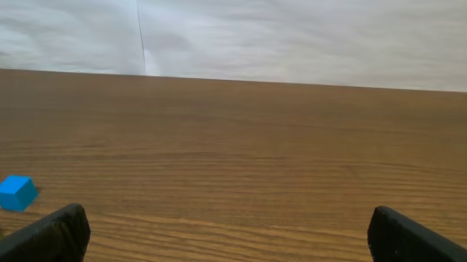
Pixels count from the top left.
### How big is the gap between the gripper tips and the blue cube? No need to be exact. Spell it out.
Thirty-one centimetres

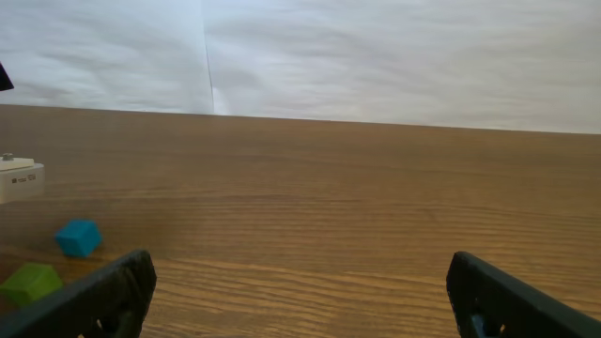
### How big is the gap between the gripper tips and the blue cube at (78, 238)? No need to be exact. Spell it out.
Thirty-one centimetres

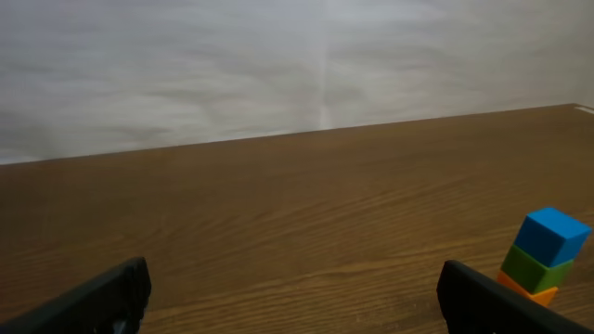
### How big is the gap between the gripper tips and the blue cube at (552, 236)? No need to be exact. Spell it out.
Twenty-four centimetres

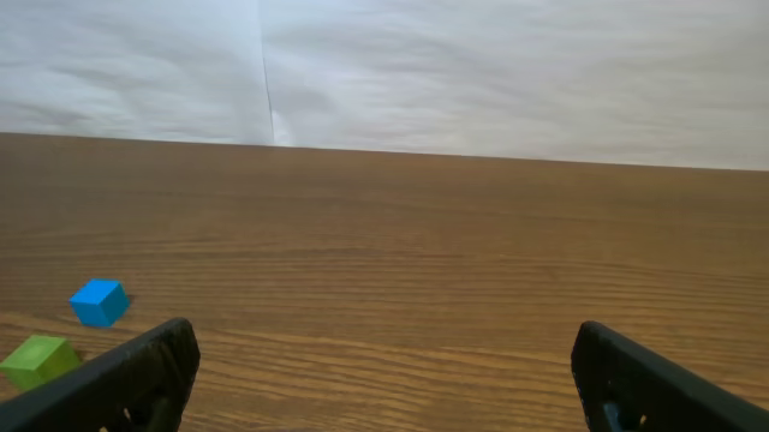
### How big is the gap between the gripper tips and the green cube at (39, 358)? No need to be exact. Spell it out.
Twenty-nine centimetres

